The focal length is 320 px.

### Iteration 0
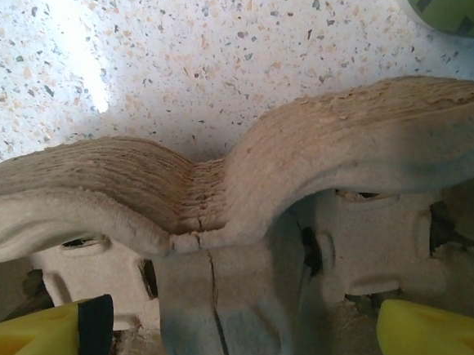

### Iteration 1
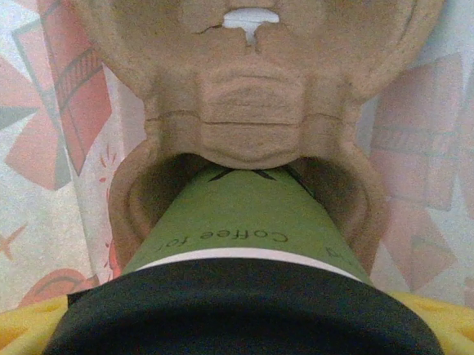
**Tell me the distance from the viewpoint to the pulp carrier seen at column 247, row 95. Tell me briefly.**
It's about 0.109 meters away.

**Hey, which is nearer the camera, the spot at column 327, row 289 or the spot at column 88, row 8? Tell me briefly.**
Going with the spot at column 327, row 289.

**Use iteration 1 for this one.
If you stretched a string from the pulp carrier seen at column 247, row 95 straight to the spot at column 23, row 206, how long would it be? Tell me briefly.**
Looks like 0.125 meters.

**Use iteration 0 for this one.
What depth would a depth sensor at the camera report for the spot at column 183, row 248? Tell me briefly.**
Its depth is about 0.079 meters.

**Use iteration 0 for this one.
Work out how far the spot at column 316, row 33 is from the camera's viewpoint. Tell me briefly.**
The spot at column 316, row 33 sits about 0.146 meters away.

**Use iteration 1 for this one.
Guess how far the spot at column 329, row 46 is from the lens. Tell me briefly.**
Estimated at 0.126 meters.

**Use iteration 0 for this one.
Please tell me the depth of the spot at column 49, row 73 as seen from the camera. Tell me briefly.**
About 0.150 meters from the camera.

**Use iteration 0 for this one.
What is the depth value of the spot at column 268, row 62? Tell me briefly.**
0.151 meters, roughly.

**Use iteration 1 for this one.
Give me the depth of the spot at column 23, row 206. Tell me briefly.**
Close to 0.155 meters.

